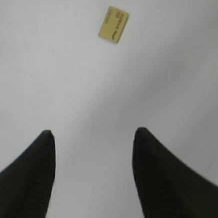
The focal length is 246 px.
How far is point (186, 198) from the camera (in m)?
0.066
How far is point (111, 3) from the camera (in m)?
0.253
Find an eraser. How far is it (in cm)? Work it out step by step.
Pixel: (114, 23)
Opposite edges: (107, 39), (120, 9)
Size in the image = sqrt((120 - 107)^2 + (39 - 9)^2) = 33 px
Actual size ≈ 3.2 cm
Depth = focal length * actual size / size in the image = 246 * 3.2 / 33 = 23.9 cm
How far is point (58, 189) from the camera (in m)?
0.306
